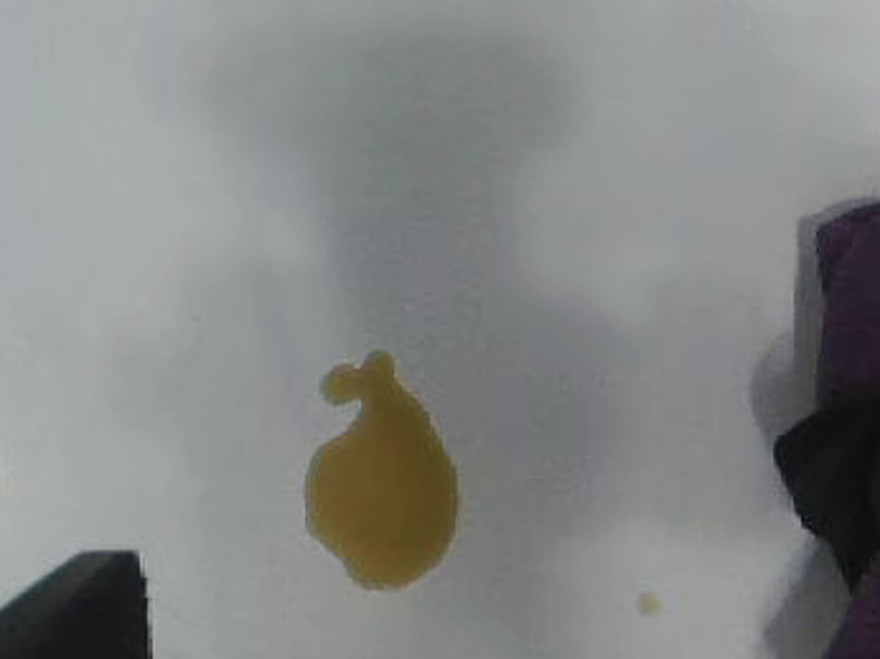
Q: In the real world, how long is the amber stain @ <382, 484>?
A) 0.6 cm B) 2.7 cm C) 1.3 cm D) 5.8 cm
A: D
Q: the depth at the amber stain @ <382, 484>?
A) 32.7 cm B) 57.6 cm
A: A
